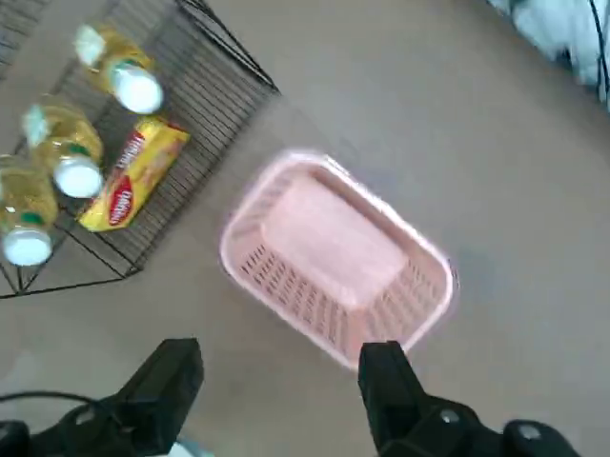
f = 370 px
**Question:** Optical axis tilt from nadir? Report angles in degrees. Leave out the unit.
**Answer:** 8

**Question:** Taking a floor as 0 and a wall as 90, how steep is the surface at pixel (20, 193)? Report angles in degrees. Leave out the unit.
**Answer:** 55

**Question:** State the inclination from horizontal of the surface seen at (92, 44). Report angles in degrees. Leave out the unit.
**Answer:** 35

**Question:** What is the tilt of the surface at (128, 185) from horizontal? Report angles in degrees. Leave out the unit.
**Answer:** 77

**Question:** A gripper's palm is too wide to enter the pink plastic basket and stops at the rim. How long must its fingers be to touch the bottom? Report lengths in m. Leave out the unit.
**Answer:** 0.170

